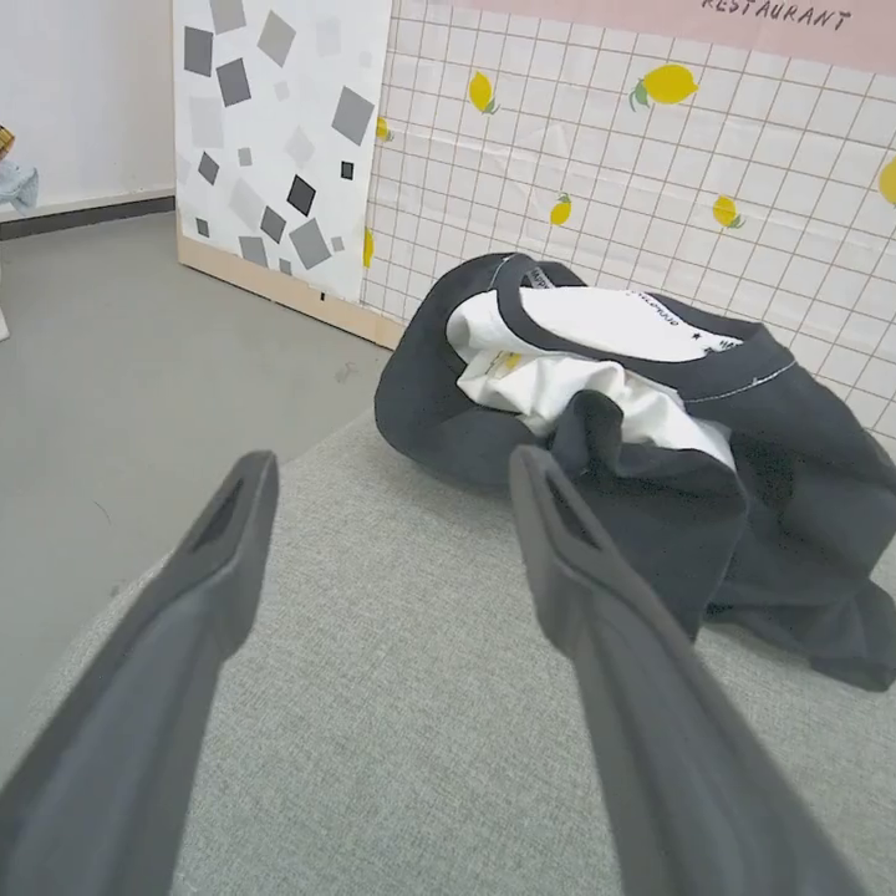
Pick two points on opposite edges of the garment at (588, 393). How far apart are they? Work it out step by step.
Physical size: about 25.7 cm
Edge pixels: (429, 293), (870, 571)
Size in pixels = sqrt((870 - 429)^2 + (571 - 293)^2) = 521 px
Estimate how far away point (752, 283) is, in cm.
89.0
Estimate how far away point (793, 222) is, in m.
0.833
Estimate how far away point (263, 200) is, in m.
1.343
